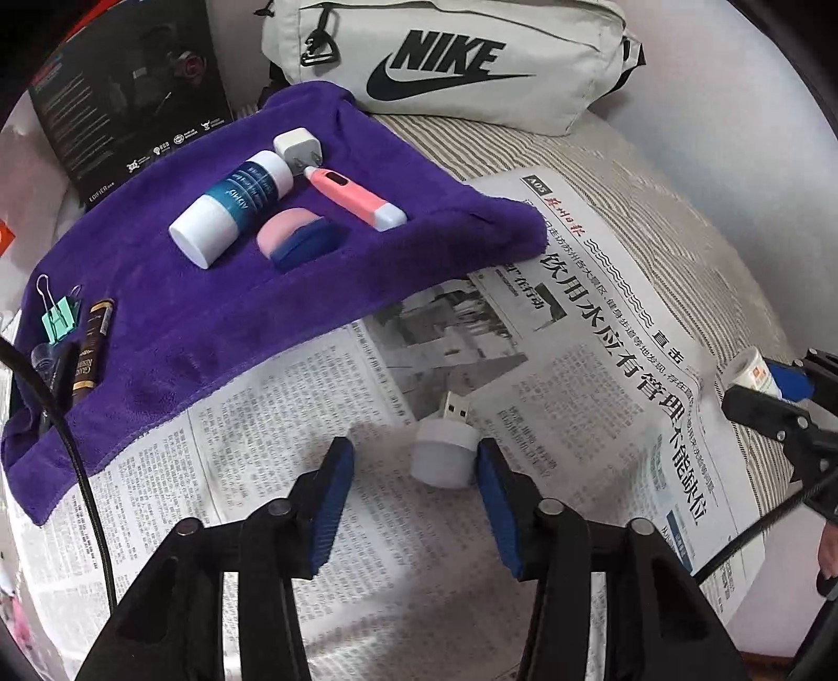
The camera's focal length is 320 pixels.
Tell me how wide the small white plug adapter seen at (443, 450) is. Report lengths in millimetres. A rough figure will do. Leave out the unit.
22
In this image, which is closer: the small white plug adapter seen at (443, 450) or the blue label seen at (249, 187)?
small white plug adapter
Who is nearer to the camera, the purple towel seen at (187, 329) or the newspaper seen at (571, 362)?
purple towel
